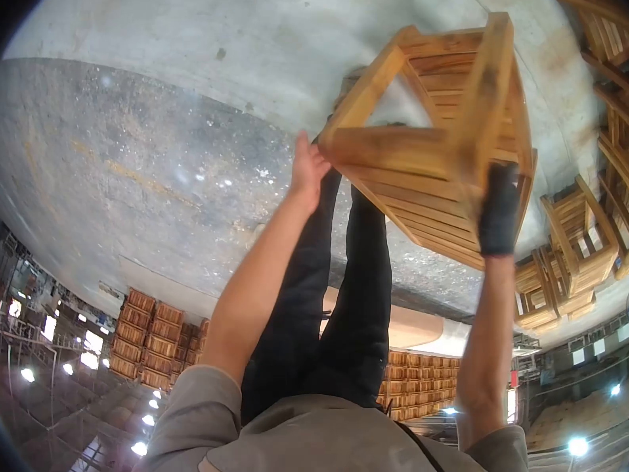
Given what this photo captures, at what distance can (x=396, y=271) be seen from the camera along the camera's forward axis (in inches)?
62.93

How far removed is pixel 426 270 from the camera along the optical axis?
1537mm

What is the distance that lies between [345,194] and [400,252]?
576 mm

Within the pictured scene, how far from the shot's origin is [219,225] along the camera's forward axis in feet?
4.590

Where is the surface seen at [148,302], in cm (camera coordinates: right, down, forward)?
(-292.6, 115.4, 344.6)

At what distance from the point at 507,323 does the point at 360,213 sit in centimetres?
44.9

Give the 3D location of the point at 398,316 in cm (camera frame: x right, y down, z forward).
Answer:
(56.9, 55.1, 153.5)

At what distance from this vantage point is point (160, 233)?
5.344ft

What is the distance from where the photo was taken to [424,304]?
202.1 centimetres

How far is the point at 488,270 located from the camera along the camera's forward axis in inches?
10.28

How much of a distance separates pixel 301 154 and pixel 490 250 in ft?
1.029

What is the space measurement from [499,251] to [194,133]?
3.510ft

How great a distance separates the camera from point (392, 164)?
0.327m

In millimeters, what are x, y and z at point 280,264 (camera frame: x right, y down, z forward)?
(-53, 44, 375)

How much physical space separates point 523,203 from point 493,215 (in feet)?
1.527

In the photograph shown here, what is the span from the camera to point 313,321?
1.452 ft

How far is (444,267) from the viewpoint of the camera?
148.2cm
